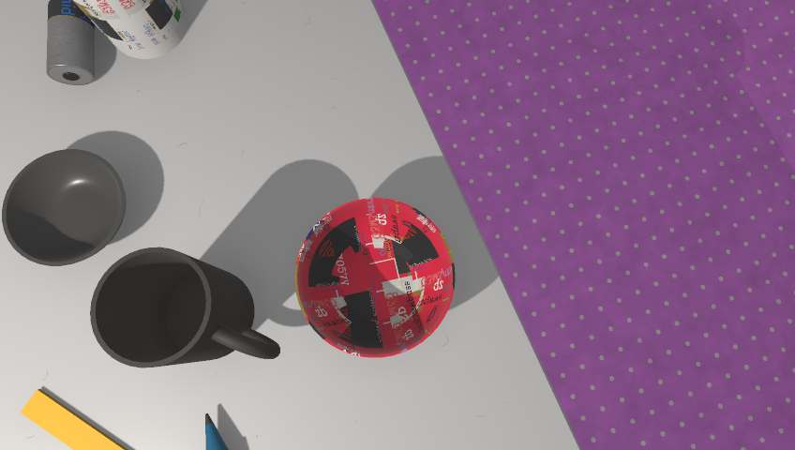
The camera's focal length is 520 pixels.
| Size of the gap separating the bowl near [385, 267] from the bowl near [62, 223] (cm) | 14.1 |
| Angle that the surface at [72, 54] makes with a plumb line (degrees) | 56 |
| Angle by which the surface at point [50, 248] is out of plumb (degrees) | 39 |
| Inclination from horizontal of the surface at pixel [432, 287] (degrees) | 59 |
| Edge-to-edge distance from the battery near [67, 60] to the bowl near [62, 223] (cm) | 6.7 |
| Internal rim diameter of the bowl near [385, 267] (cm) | 10.5 |
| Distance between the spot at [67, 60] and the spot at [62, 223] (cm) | 12.8 |
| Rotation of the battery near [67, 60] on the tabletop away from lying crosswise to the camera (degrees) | 83 |
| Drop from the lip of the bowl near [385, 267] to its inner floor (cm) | 5.4 |
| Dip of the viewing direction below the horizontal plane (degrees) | 78 |
